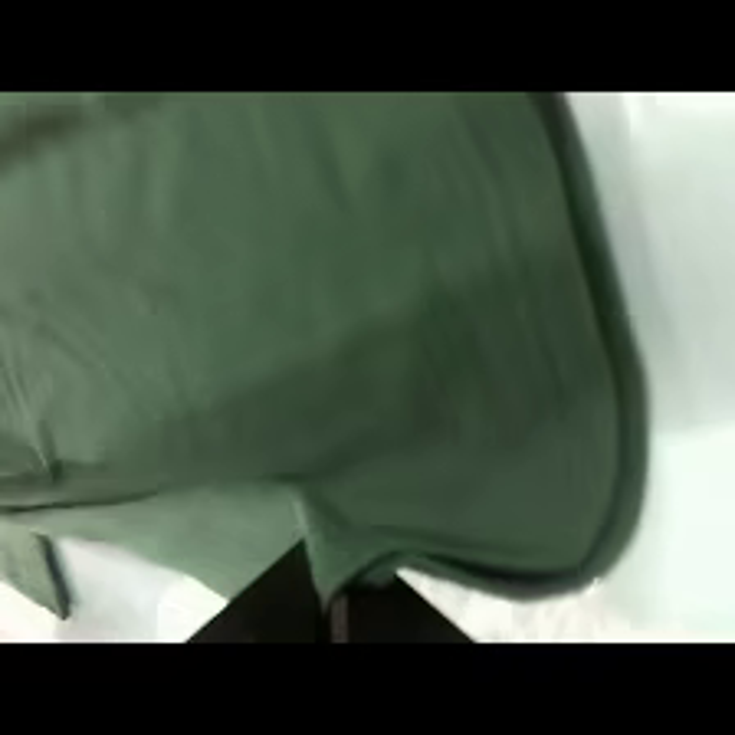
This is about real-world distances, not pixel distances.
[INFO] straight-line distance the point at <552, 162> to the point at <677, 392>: 5.7 centimeters
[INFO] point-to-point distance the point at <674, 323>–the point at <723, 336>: 1.0 centimeters
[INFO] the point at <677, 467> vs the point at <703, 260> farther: the point at <677, 467>
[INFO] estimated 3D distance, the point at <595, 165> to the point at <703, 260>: 2.9 centimeters
